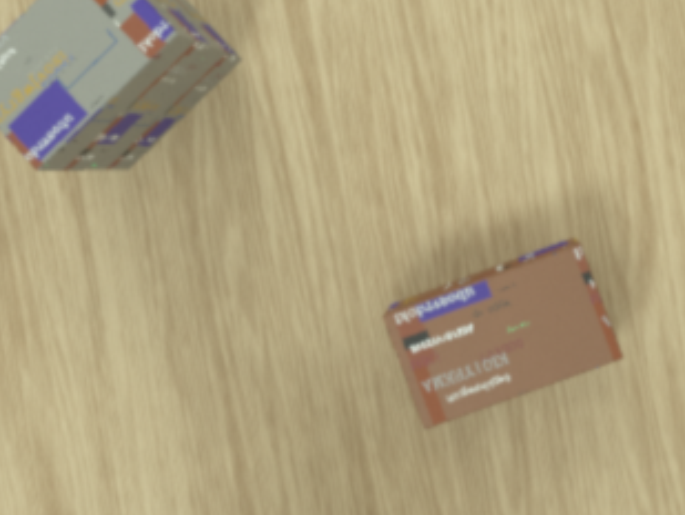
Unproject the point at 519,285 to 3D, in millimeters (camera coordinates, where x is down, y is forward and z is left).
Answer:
(15, 808, -97)

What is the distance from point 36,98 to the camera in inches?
28.29

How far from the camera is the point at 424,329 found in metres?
0.815

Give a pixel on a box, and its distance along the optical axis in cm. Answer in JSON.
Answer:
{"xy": [98, 67], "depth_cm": 71.4}

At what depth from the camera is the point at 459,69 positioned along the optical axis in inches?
34.48

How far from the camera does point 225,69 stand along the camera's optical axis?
0.872m

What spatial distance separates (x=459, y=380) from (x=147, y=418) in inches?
8.25

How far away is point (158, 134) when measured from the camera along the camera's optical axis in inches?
34.60

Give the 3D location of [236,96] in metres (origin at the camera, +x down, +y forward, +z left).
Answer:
(-0.098, 0.891, 0.065)

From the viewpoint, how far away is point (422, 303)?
32.06 inches

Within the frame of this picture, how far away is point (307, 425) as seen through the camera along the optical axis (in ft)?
2.952

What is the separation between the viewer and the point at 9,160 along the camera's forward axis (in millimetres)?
909
